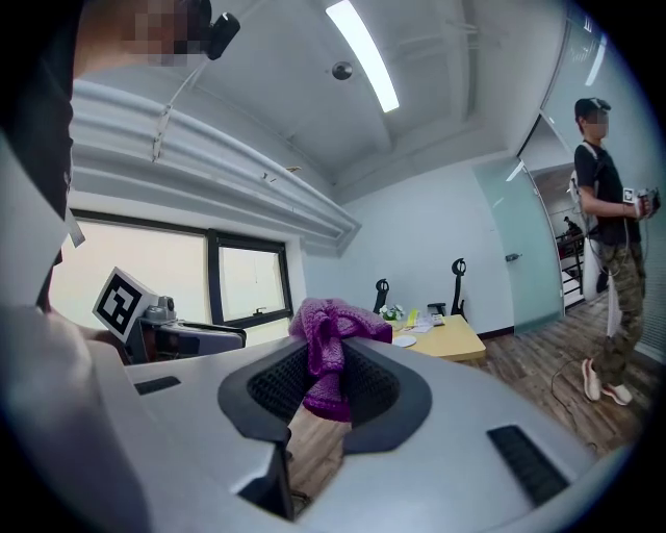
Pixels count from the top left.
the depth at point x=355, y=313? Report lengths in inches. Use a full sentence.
From where the picture was taken, point x=355, y=313 is about 4.3 inches away.
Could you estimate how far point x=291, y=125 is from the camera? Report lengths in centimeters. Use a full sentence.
In camera coordinates, point x=291, y=125 has a depth of 181.9 centimeters.
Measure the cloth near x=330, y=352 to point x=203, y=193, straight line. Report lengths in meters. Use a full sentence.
As the crow flies, the cloth near x=330, y=352 to point x=203, y=193 is 1.505 meters.
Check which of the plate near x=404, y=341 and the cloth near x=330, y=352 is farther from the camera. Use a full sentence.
Of the plate near x=404, y=341 and the cloth near x=330, y=352, the one farther from the camera is the plate.
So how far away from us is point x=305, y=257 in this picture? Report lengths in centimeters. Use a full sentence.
Seen from the camera, point x=305, y=257 lies at a depth of 194.1 centimeters.
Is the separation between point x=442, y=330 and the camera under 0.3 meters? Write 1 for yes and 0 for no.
0
